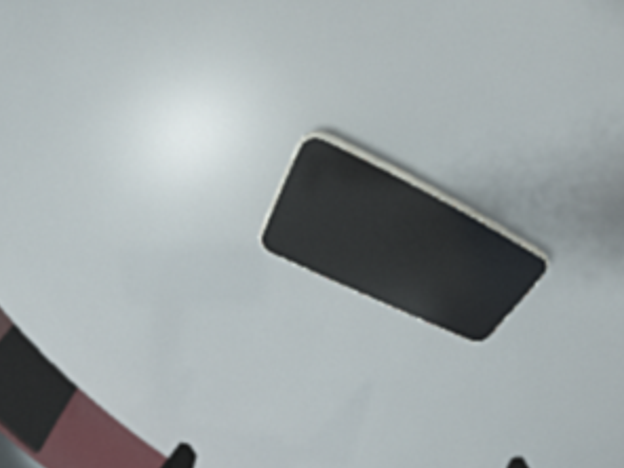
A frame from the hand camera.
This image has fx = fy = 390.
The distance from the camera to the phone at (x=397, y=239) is 19.2 cm.
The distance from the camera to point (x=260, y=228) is 21.3 cm.
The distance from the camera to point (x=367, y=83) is 16.7 cm.
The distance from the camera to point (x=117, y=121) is 19.6 cm.
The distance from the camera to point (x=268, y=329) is 24.7 cm.
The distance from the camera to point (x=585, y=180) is 16.4 cm.
